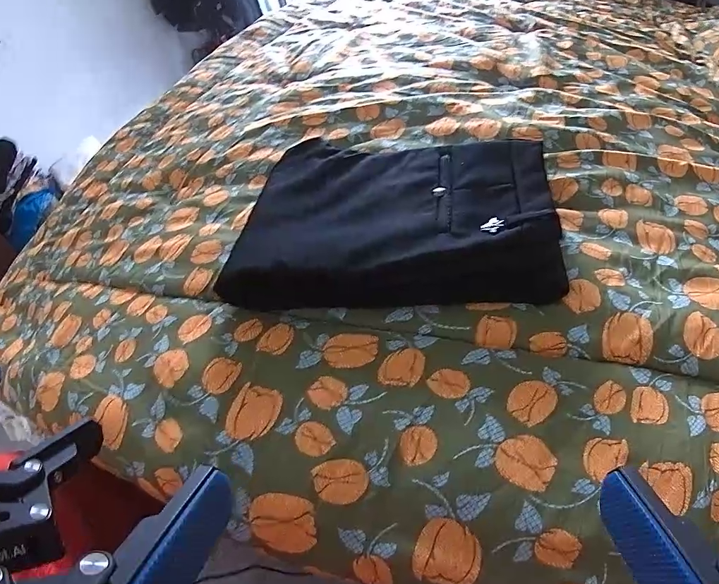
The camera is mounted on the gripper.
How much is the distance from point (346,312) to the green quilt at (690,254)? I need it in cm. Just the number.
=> 34.4
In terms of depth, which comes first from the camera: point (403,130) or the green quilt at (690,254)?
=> green quilt at (690,254)
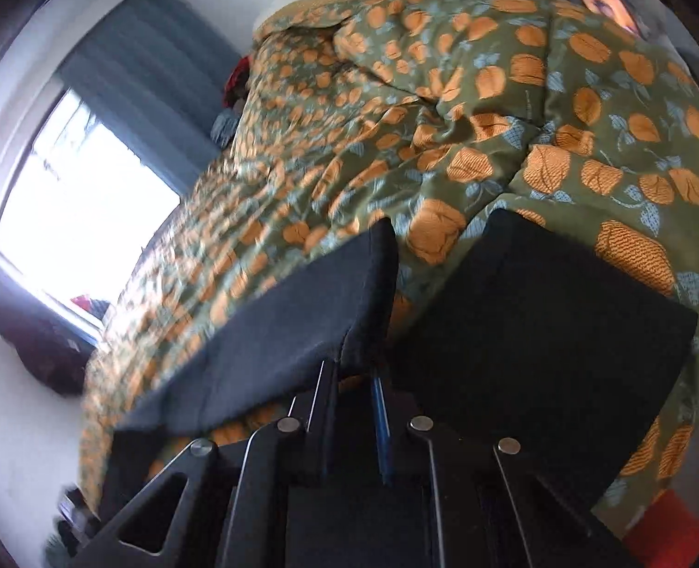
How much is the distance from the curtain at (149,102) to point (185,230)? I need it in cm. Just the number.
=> 149.2
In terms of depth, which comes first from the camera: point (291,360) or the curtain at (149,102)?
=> point (291,360)
